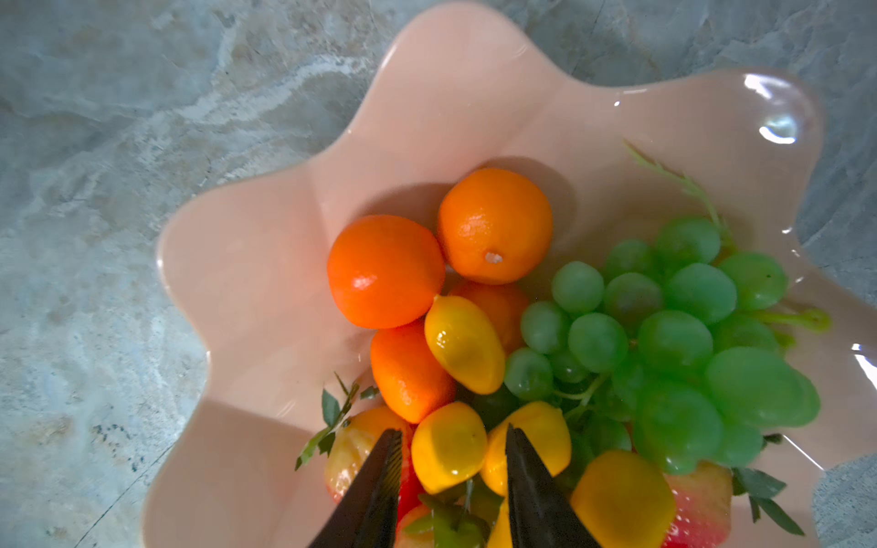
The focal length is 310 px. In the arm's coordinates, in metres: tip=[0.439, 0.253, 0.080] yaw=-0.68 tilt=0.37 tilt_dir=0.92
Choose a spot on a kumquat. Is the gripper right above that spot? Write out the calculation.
Kumquat: pixel (448, 451)
Where the gripper would land: (447, 411)
Offset right in the image ≈ 0.000 m
Offset up in the image ≈ -0.010 m
Image right, in the arm's axes = (cos(yaw), sin(yaw)) = (cos(-0.68), sin(-0.68)) = (0.778, -0.629)
Image up, in the arm's axes = (-sin(yaw), cos(yaw)) = (0.629, 0.778)
Move = offset right × image right + offset up × image up = 0.000 × (0.778, -0.629) + (-0.010) × (0.629, 0.778) = (-0.006, -0.008) m
Target = tip + move = (0.439, 0.253) + (-0.006, -0.008) = (0.433, 0.245) m
Length of the move = √((-0.006)² + (-0.008)²) = 0.010 m
Lined up (within 0.02 m)? 0.010 < 0.02, so yes
